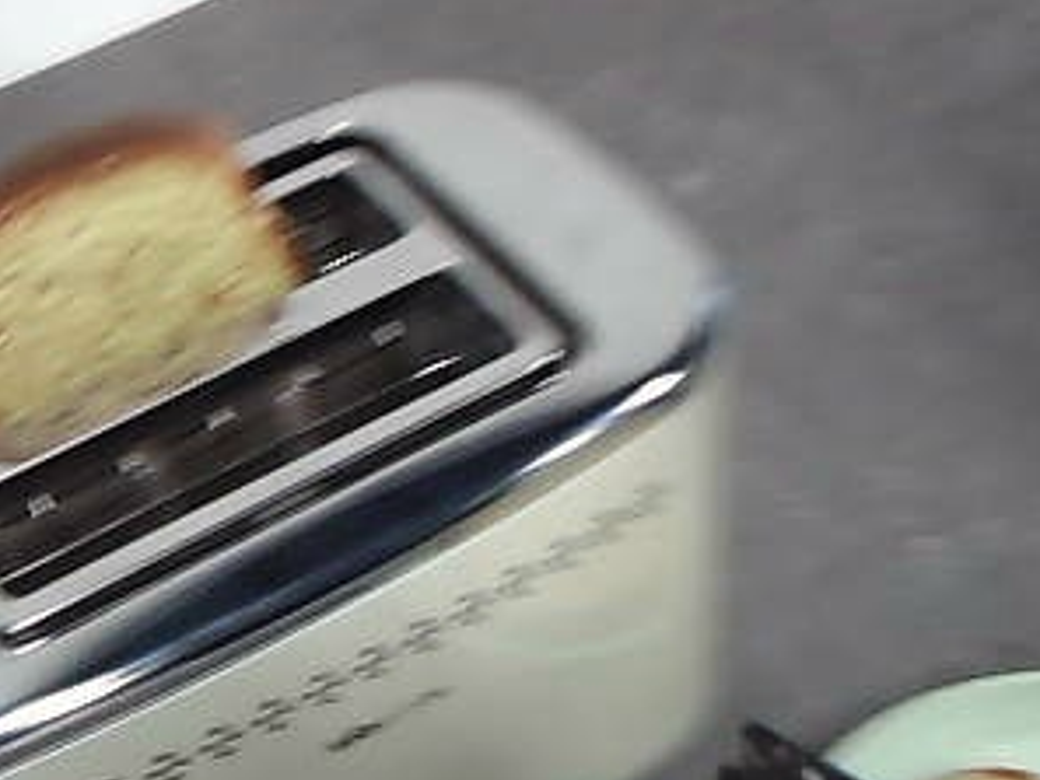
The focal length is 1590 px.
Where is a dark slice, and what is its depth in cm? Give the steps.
Pixel: (89, 281)
Edge pixels: (18, 157), (137, 403)
Apparent span = √((137 − 18)² + (403 − 157)²) = 273 px
True span ≈ 6.6 cm
Distance from the camera = focal length × true span ÷ apparent span = 1590 × 6.6 ÷ 273 = 38.4 cm
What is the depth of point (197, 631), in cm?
33.7
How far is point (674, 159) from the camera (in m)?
0.692
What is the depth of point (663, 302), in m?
0.375
